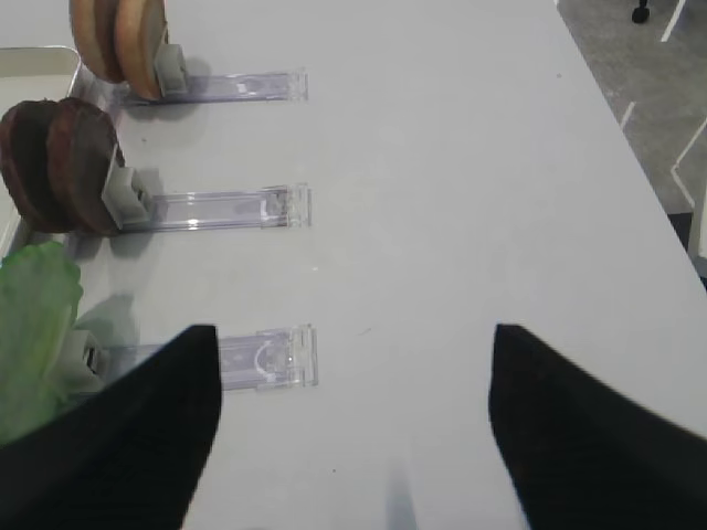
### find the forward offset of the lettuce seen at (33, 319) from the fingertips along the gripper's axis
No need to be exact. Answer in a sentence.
To be level with the lettuce seen at (33, 319), the gripper must still advance 134 millimetres.

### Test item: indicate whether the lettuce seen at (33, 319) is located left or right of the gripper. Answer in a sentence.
Relative to my fingers, the lettuce seen at (33, 319) is on my left.

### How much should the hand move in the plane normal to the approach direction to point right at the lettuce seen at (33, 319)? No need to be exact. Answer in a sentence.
The alignment correction needed for the lettuce seen at (33, 319) in the gripper's frame is 159 millimetres left and 64 millimetres down.

